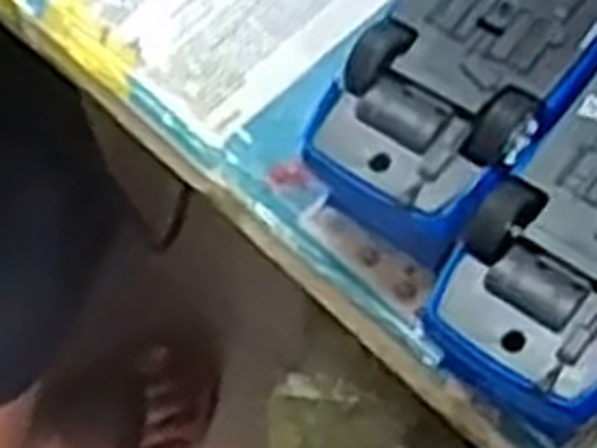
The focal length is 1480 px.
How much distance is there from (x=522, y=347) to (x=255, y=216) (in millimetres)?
94

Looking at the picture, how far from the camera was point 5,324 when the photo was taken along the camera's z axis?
2.513 ft

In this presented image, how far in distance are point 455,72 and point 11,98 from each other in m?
0.34

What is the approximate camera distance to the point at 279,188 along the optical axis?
40.8 cm

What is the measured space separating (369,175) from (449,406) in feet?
0.21

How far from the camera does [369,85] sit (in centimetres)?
37.6

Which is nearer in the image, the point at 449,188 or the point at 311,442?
the point at 449,188

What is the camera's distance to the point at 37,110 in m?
0.68

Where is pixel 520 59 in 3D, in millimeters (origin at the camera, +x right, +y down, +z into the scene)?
(56, -41, 373)

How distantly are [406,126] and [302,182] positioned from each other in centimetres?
4.7

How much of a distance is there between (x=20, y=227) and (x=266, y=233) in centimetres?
34.4

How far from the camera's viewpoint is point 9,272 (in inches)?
29.20

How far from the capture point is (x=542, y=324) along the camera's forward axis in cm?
34.3

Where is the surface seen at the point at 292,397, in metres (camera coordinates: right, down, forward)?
(-0.002, 0.052, 0.438)

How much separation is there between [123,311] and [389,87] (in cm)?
74.3

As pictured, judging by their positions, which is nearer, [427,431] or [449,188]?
[449,188]

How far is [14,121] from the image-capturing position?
0.68 m

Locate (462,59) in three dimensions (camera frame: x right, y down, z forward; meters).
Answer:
(0.041, -0.041, 0.375)

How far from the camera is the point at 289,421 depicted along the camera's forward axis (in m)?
0.46

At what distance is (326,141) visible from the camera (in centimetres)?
37.3

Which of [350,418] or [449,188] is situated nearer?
[449,188]
